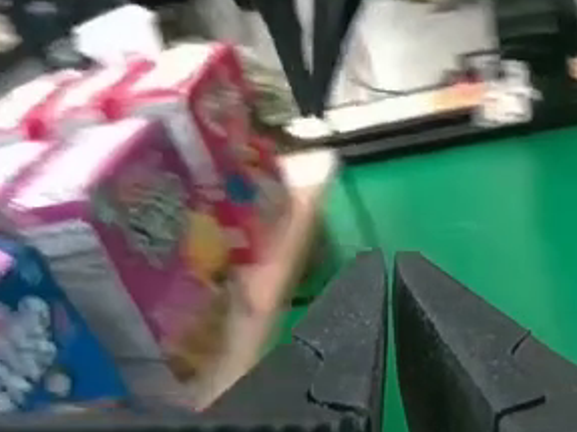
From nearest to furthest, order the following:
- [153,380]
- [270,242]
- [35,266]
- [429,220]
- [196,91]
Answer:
1. [35,266]
2. [153,380]
3. [196,91]
4. [270,242]
5. [429,220]

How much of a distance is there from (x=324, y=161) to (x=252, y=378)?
420 millimetres

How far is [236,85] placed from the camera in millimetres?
388

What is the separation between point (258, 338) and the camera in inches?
13.47

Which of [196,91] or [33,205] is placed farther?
[196,91]

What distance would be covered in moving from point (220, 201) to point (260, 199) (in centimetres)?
3.5

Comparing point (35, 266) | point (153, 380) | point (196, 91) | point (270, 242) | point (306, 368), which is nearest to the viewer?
point (306, 368)

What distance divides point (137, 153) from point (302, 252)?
154 mm

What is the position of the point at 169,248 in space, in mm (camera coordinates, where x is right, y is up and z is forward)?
(-52, -14, 294)

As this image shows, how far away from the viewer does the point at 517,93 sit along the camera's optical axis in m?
0.735

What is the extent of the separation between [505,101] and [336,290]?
2.308 ft

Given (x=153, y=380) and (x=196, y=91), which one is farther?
(x=196, y=91)

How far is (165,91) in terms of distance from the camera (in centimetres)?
34.5

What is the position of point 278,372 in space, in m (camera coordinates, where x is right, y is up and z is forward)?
(-0.001, -0.015, 0.067)

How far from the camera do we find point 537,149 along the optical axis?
65.9 centimetres

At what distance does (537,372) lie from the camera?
0.065 metres

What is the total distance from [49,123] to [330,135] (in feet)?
1.642

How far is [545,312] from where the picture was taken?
1.567 ft

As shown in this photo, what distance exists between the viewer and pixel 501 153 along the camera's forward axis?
678 mm

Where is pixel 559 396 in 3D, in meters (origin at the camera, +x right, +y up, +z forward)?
(0.025, -0.017, 0.061)

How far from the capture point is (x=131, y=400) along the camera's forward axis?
271mm

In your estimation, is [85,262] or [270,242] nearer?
[85,262]

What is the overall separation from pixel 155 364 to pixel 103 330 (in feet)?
0.088
